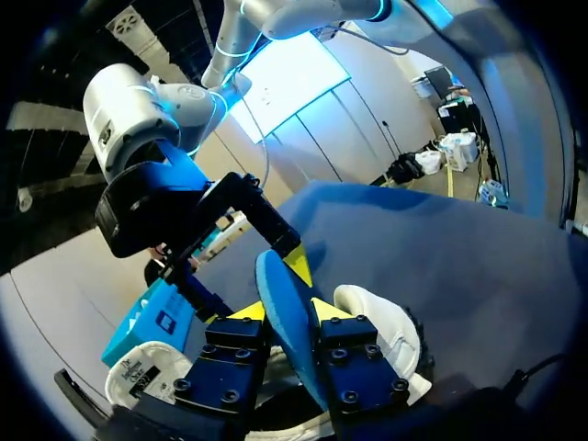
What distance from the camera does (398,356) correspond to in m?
0.083

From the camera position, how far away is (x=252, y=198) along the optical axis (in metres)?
0.145

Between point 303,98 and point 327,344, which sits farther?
point 303,98

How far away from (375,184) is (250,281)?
215.0 cm

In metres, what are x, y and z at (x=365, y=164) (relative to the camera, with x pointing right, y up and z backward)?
(0.851, 0.701, -2.081)

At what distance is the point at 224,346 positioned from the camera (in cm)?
6.9

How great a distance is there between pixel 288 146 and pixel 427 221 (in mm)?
1912

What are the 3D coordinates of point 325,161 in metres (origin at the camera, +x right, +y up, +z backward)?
(0.368, 0.702, -2.041)

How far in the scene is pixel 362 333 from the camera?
0.069 m

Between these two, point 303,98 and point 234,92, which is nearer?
point 234,92

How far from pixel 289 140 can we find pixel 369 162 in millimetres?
961

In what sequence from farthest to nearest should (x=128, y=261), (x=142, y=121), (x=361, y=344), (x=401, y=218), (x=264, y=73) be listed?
(x=128, y=261) → (x=264, y=73) → (x=401, y=218) → (x=142, y=121) → (x=361, y=344)

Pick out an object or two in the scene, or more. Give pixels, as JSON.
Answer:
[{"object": "insole", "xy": [276, 277]}]

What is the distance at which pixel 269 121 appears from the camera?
59.31 inches

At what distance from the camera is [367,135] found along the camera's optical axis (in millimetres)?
1977

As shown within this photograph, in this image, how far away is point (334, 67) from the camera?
1.056 m

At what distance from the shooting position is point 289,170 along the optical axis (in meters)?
2.062

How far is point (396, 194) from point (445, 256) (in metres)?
0.221
